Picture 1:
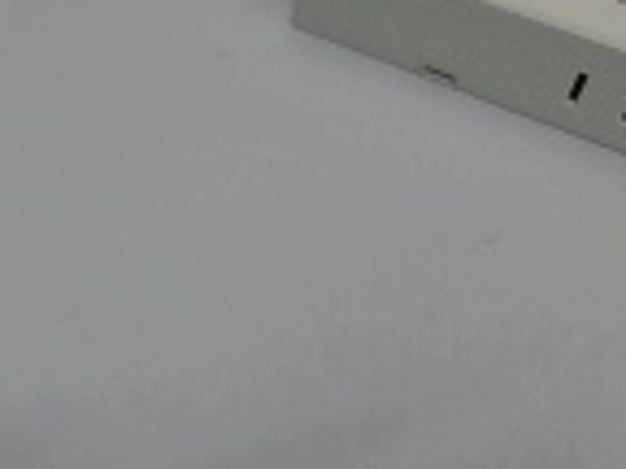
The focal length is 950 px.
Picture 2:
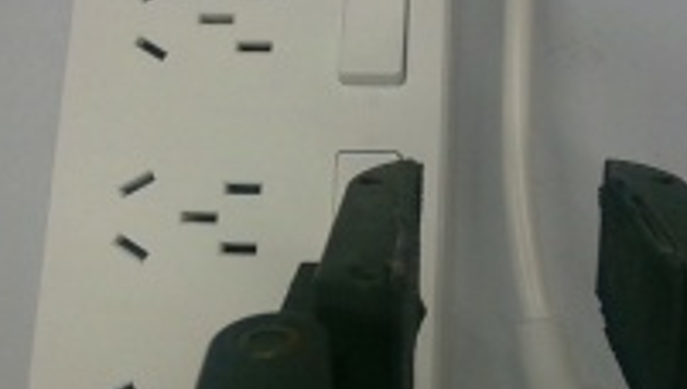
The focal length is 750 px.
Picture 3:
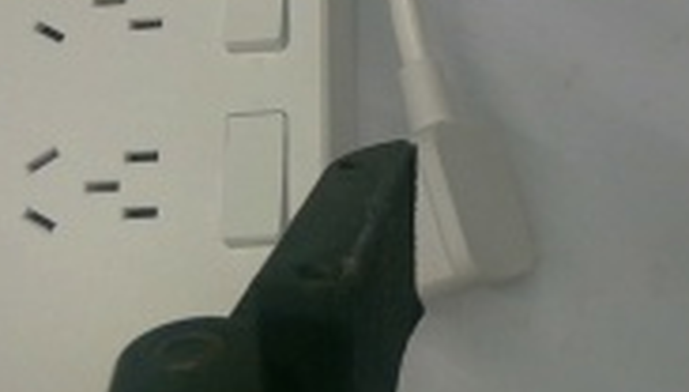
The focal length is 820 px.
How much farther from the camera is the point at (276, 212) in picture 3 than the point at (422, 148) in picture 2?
3.2 cm

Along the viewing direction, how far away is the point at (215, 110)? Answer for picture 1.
21.5 cm

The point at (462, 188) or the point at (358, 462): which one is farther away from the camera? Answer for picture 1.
the point at (462, 188)

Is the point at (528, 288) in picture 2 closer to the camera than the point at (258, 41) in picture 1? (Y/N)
Y

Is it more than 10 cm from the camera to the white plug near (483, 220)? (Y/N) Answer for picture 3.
Y

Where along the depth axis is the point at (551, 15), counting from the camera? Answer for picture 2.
17.7 cm

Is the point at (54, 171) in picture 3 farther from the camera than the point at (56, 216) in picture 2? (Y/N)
Y

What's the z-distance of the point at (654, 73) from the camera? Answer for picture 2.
17.0 cm

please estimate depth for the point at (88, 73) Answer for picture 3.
20.4 cm

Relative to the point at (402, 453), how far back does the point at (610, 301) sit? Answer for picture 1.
3.4 cm

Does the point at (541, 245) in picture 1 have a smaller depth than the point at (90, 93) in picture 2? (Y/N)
N

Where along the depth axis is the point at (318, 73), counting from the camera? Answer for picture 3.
18.8 cm

